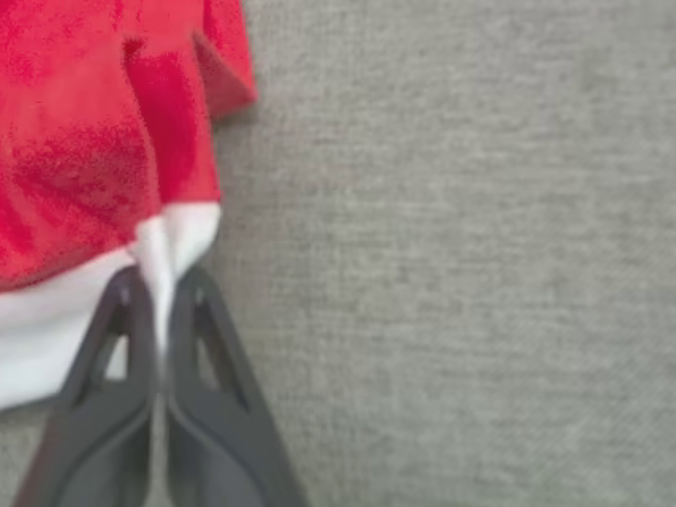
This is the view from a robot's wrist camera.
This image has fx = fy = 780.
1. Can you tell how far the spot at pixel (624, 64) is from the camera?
136 mm or so.
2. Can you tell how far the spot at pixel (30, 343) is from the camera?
114 mm or so.
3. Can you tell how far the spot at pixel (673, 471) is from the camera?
111 mm or so.
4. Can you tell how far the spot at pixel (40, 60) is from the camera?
139 mm or so.
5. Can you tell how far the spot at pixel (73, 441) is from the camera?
71 mm or so.
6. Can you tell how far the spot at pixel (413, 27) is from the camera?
142 mm or so.
